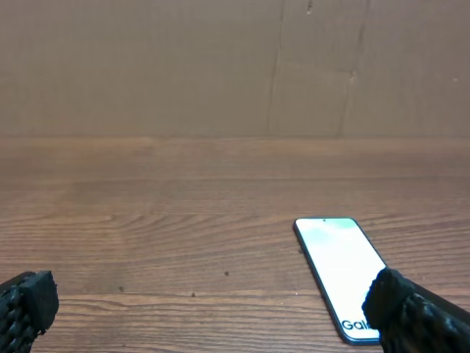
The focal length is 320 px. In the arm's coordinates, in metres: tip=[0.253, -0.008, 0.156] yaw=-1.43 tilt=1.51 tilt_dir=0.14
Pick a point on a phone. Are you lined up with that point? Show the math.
Phone: at (341, 275)
Spot straight below the gripper: below the image
Error right in the image ≈ 0.142 m
Error up in the image ≈ 0.156 m
Image right, in the arm's axes = (cos(yaw), sin(yaw)) = (cos(-1.43), sin(-1.43)) = (0.140, -0.990)
Image up, in the arm's axes = (-sin(yaw), cos(yaw)) = (0.990, 0.140)
Move = error right * image right + error up * image up = 0.142 * (0.140, -0.990) + 0.156 * (0.990, 0.140) = (0.174, -0.119) m
Goal = tip + move = (0.253, -0.008) + (0.174, -0.119) = (0.427, -0.127) m
Distance to move = sqrt(0.174^2 + (-0.119)^2) = 0.211 m
Lined up (within 0.02 m)? 0.211 >= 0.02, so no
